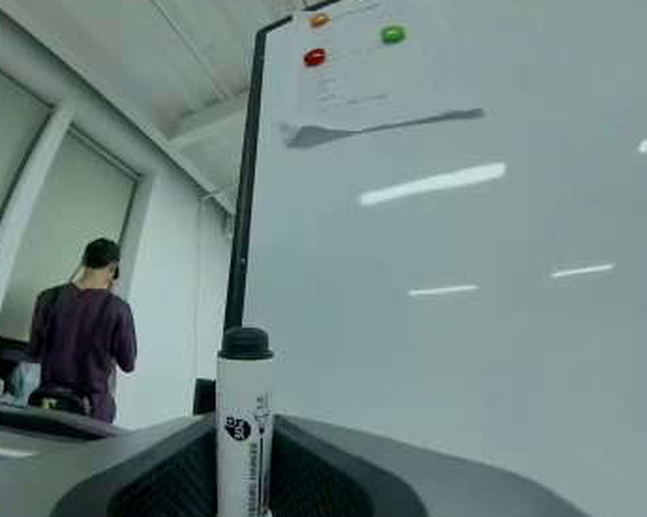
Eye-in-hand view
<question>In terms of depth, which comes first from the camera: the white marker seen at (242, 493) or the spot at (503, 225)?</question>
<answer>Going with the white marker seen at (242, 493).</answer>
